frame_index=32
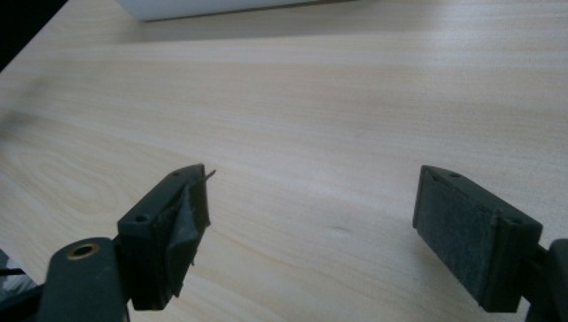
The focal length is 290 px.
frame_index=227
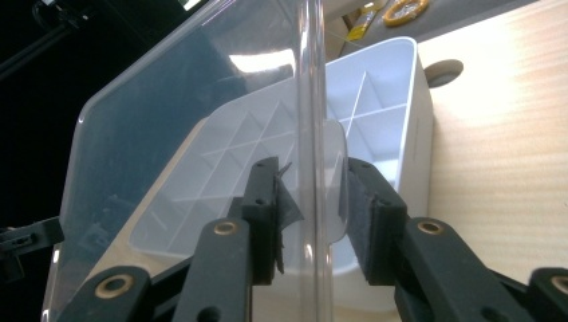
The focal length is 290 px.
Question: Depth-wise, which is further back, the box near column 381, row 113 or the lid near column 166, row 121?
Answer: The box is farther.

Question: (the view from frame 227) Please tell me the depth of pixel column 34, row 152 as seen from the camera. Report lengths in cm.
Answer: Maybe 119.6cm.

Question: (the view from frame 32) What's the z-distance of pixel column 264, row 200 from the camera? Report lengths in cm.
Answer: That's 15.6cm.

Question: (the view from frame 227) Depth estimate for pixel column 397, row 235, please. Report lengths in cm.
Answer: About 7.2cm.

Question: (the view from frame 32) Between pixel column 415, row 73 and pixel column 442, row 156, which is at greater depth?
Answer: My answer is pixel column 415, row 73.

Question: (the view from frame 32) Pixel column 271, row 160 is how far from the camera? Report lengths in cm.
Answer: Close to 16.7cm.

